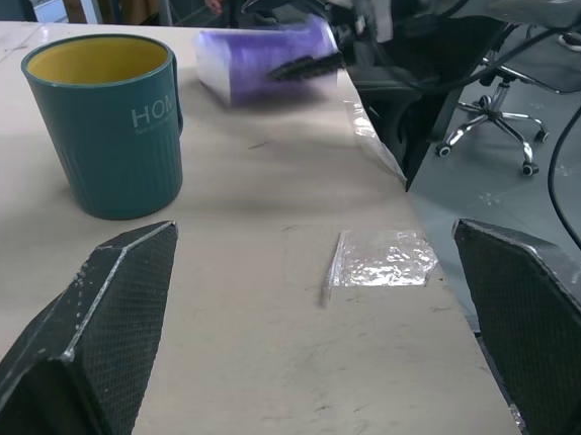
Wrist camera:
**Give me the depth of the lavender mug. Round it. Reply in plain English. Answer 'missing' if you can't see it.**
missing

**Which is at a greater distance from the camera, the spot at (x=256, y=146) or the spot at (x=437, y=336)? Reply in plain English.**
Depth comparison of the spot at (x=256, y=146) and the spot at (x=437, y=336): the farther is the spot at (x=256, y=146).

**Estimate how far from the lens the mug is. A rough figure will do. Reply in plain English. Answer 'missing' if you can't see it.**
The depth of the mug is 221 mm.

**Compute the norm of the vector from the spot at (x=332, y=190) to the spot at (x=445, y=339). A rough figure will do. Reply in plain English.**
Between the spot at (x=332, y=190) and the spot at (x=445, y=339), the distance is 129 mm.

